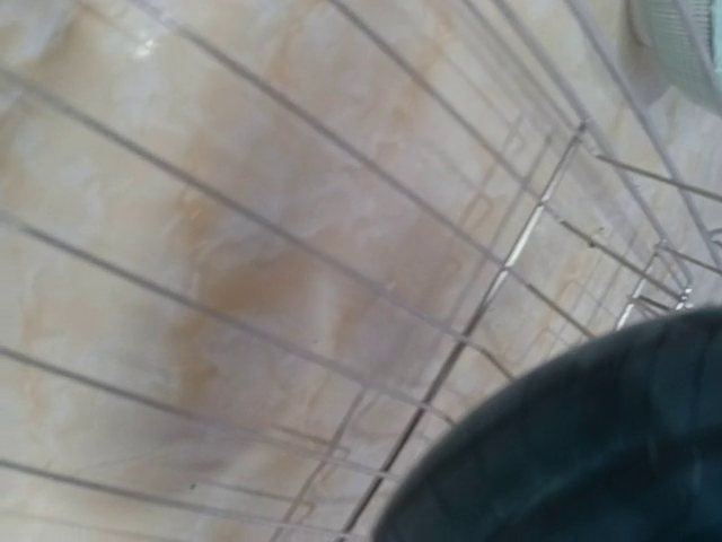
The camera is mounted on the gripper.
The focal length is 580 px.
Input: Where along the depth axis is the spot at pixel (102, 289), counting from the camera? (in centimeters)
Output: 16.0 cm
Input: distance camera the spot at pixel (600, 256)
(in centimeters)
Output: 30.0 cm
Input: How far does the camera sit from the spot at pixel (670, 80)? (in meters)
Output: 0.248 m
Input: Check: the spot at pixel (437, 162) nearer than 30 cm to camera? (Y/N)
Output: Y
